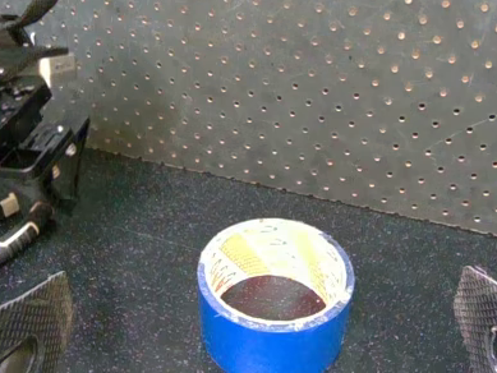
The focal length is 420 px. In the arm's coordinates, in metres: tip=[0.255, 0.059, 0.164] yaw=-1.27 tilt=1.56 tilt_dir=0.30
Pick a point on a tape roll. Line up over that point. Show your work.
Tape roll: pixel (276, 296)
Spot straight below the gripper: below the picture
Error right in the picture ≈ 0.014 m
Error up in the picture ≈ 0.132 m
Picture right, in the arm's axes = (cos(yaw), sin(yaw)) = (cos(-1.27), sin(-1.27)) = (0.296, -0.955)
Picture up, in the arm's axes = (-sin(yaw), cos(yaw)) = (0.955, 0.296)
Move = error right × picture right + error up × picture up = 0.014 × (0.296, -0.955) + 0.132 × (0.955, 0.296) = (0.130, 0.026) m
Goal = tip + move = (0.255, 0.059) + (0.130, 0.026) = (0.385, 0.085) m
Distance to move = √(0.130² + 0.026²) = 0.133 m
Lined up already (within 0.02 m)? 0.133 ≥ 0.02, so no
